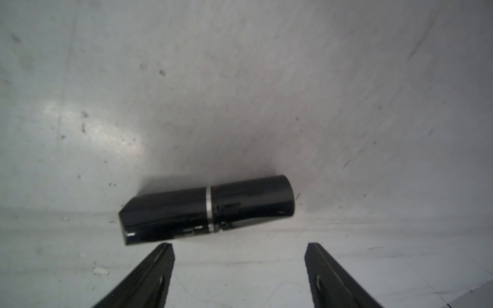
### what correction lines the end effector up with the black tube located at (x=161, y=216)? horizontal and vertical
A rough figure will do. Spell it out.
left: four centimetres / up: three centimetres

